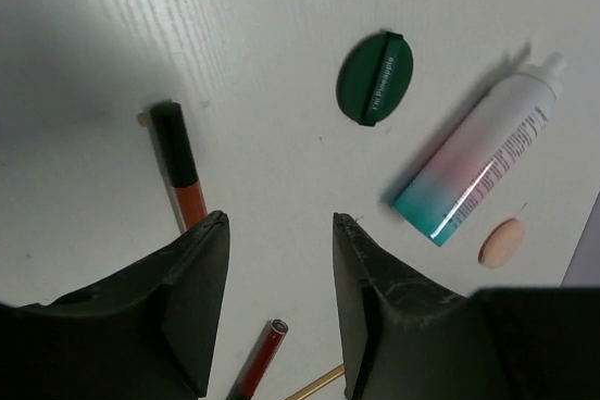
Q: If the green disc were mistakenly moved to exactly where the white tube is, would it shift to the left or right?
A: right
Q: To drag the white tube toward the centre of the photo, which way should it be pulled, left or right?
A: left
